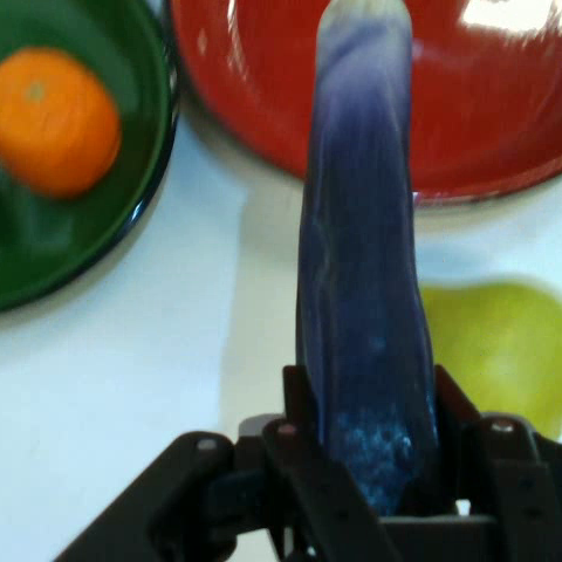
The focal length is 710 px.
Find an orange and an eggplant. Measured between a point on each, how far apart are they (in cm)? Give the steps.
Orange: pixel (50, 117), depth ≈ 32.9 cm
Eggplant: pixel (362, 334), depth ≈ 15.7 cm
Difference across the image ≈ 14.3 cm
Depth difference = 32.9 − 15.7 = 17.2 cm
Total distance = √(difference across the image² + depth difference²) = √(14.3² + 17.2²) = 22.4 cm
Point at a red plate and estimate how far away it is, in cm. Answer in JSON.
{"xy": [513, 73], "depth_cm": 36.9}
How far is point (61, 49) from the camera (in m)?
0.383
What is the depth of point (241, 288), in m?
0.351
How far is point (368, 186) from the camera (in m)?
0.170
